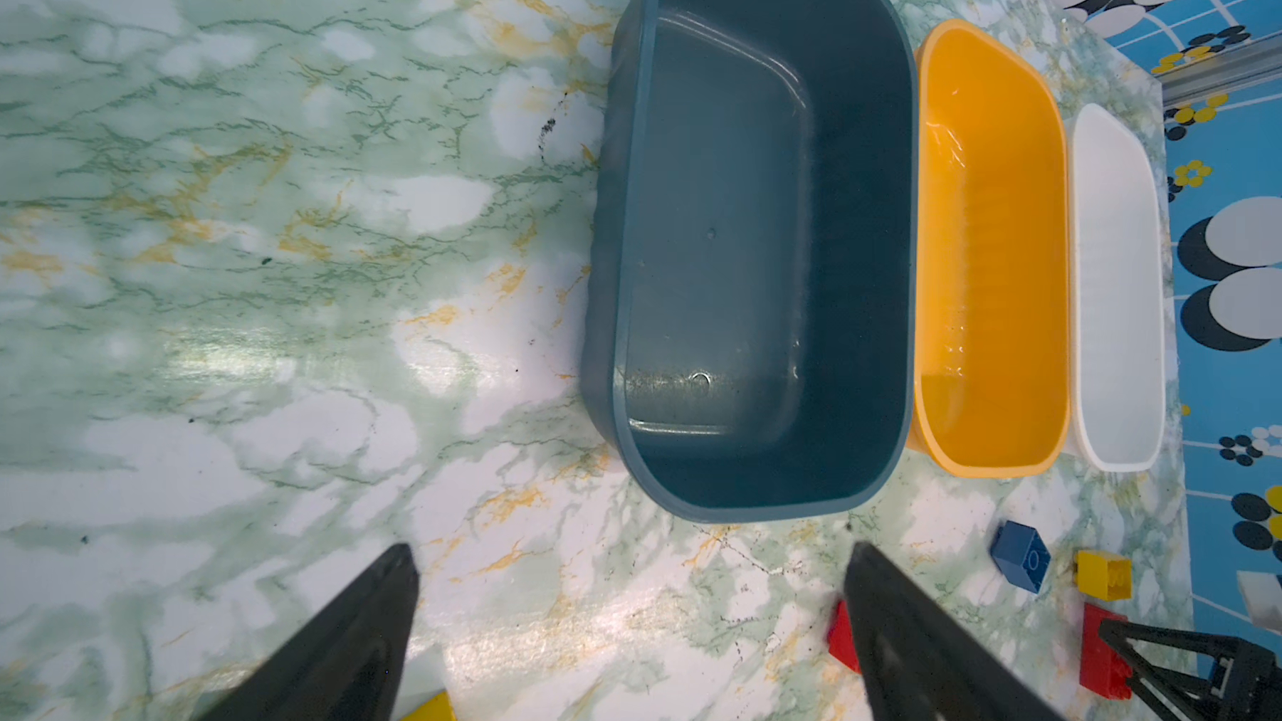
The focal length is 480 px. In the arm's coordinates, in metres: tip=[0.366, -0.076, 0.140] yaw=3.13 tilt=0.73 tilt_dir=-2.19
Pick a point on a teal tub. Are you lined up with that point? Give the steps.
Teal tub: pixel (766, 230)
Where the gripper would land, going straight down: (486, 452)
Error right in the picture ≈ 0.156 m
Error up in the picture ≈ 0.107 m
Picture right, in the arm's axes = (cos(yaw), sin(yaw)) = (cos(3.13), sin(3.13)) = (-1.000, 0.012)
Picture up, in the arm's axes = (-sin(yaw), cos(yaw)) = (-0.012, -1.000)
Move = error right * picture right + error up * picture up = 0.156 * (-1.000, 0.012) + 0.107 * (-0.012, -1.000) = (-0.157, -0.105) m
Target = tip + move = (0.366, -0.076) + (-0.157, -0.105) = (0.209, -0.181) m
Length of the move = sqrt((-0.157)^2 + (-0.105)^2) = 0.189 m
Lined up (within 0.02 m)? 0.189 >= 0.02, so no
